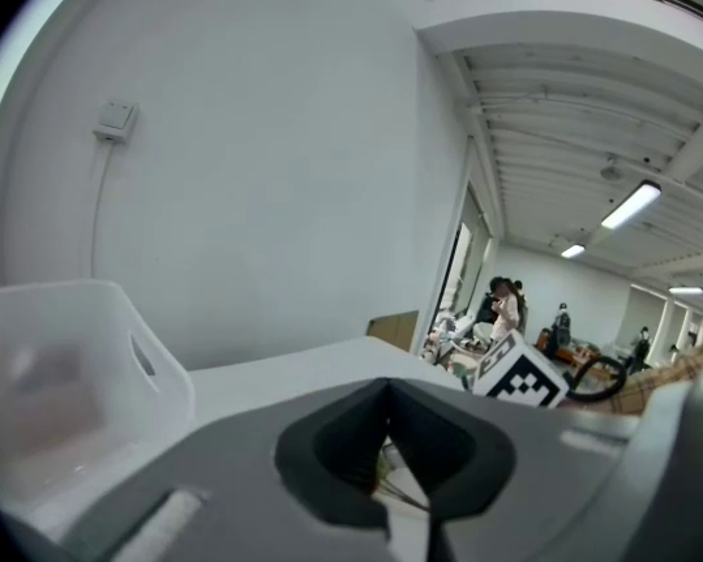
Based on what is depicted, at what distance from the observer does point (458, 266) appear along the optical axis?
125.95 inches

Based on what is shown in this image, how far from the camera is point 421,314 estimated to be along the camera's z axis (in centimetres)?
169.4

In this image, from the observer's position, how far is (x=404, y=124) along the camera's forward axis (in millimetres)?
824

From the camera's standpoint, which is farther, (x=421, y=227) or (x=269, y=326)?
(x=421, y=227)

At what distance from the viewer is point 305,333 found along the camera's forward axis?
0.792m

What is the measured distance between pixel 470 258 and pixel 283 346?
146.00 inches

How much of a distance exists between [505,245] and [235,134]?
5995 millimetres

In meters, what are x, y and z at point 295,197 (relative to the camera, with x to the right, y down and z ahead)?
(-0.185, -0.269, 0.607)

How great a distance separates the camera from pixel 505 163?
181.5cm

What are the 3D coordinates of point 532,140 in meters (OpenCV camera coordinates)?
(1.768, -1.462, 1.218)

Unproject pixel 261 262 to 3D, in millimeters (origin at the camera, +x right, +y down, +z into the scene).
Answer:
(-280, -57, 593)

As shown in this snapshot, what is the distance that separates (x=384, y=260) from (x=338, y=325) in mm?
418

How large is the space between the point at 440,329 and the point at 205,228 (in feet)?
10.174

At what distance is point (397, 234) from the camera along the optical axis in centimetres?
105.5

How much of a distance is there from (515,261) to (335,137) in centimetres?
573.5

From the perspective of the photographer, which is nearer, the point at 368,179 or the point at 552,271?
the point at 368,179

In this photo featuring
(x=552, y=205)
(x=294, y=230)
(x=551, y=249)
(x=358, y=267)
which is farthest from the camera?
(x=551, y=249)

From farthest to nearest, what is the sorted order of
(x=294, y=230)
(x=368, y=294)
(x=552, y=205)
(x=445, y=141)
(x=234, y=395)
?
(x=552, y=205) > (x=445, y=141) > (x=368, y=294) > (x=294, y=230) > (x=234, y=395)

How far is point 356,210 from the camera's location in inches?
31.62

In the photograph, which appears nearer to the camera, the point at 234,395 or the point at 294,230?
the point at 234,395

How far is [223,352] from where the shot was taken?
56.4cm

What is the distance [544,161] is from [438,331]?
2.635m

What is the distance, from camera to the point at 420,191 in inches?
43.29
